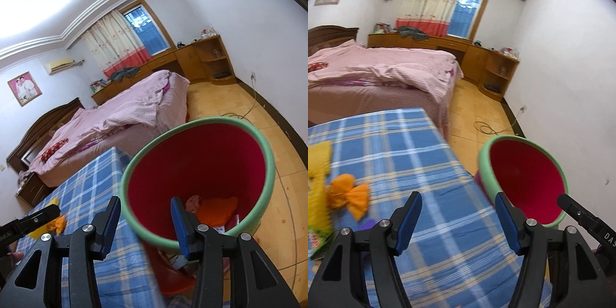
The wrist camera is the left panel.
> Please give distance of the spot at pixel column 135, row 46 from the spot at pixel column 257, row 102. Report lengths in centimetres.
272.4 centimetres.
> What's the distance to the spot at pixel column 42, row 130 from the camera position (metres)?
1.994 metres.
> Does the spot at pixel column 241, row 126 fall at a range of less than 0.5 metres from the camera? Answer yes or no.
Yes.
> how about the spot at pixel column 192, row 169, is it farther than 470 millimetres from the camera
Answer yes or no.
No.
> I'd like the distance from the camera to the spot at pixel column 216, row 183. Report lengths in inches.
14.1 inches.
